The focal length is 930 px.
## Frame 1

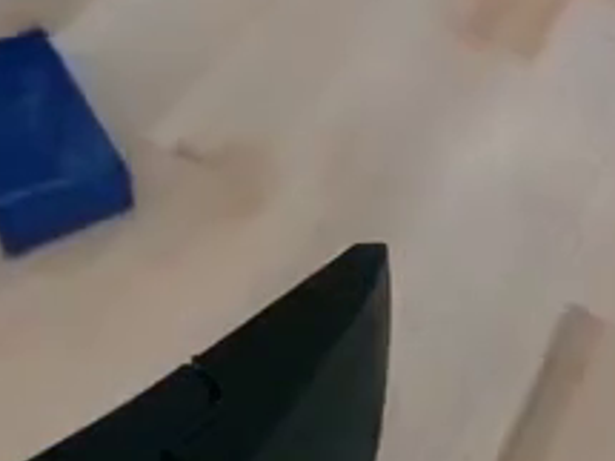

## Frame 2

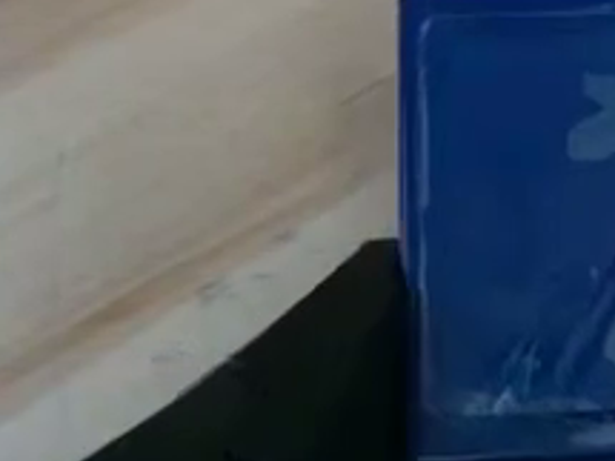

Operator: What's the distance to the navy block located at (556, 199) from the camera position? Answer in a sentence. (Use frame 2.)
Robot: It's roughly 0.091 meters from the lens.
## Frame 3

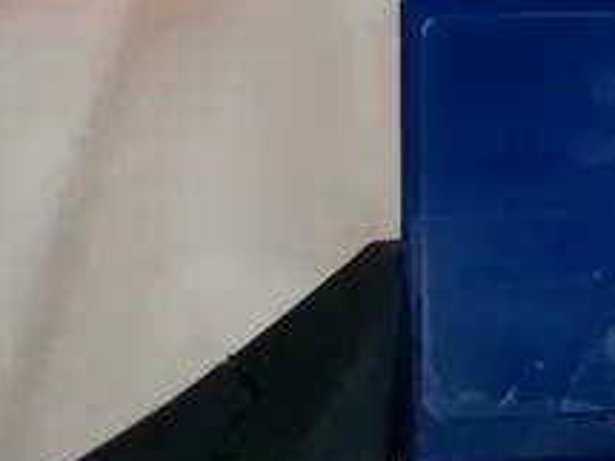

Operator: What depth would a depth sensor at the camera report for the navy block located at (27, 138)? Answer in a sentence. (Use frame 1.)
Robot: It's about 0.260 meters away.
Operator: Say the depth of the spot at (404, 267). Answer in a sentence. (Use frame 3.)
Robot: The depth is 0.097 meters.
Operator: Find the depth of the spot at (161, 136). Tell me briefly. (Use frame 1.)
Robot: About 0.283 meters.
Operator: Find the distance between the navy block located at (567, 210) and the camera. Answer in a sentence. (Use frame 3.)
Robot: The navy block located at (567, 210) sits about 0.096 meters away.
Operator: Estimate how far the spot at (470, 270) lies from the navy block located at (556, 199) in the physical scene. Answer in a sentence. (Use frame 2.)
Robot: My estimate is 0.012 meters.
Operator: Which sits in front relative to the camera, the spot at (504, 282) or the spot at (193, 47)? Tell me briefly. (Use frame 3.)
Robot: Closer: the spot at (504, 282)
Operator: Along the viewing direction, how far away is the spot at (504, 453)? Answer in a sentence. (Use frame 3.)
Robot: It's 0.086 meters away.
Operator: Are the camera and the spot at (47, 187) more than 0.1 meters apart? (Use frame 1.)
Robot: yes
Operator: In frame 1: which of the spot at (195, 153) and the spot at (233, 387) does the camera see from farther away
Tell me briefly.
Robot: The spot at (195, 153).
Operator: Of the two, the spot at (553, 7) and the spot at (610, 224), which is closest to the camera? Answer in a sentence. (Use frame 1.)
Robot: The nearer one is the spot at (610, 224).
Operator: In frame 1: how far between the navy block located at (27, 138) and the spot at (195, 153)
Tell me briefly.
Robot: Estimated: 0.045 meters.
